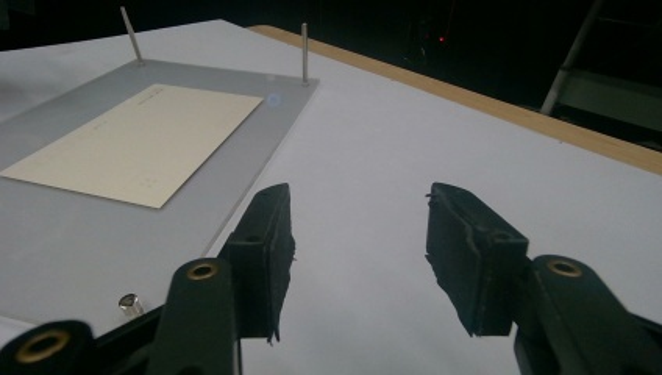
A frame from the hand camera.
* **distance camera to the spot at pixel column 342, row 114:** 14 inches
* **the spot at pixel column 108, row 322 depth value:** 6 inches
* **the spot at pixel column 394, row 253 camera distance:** 8 inches
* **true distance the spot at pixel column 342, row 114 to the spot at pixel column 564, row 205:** 8 inches
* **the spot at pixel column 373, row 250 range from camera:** 8 inches
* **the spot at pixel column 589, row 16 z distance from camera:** 49 inches
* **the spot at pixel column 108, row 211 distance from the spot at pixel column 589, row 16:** 65 inches
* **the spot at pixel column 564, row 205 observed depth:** 10 inches
